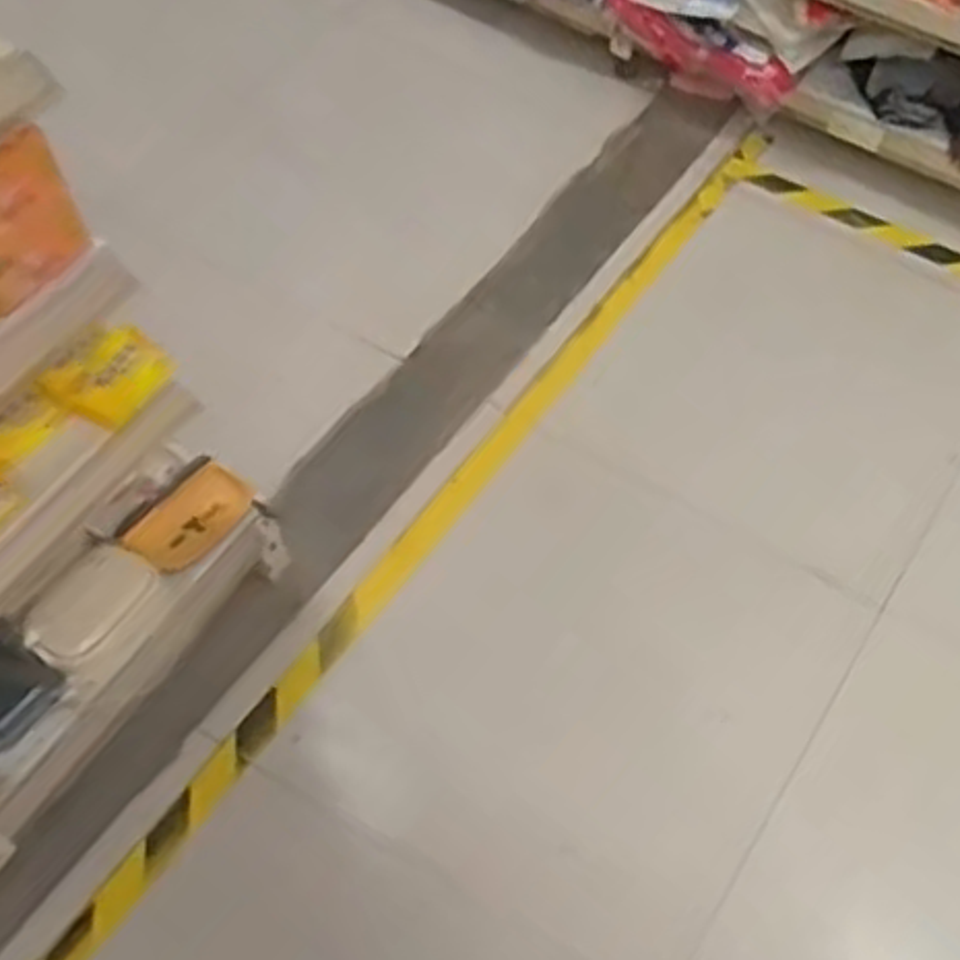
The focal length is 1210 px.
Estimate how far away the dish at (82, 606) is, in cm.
130.1
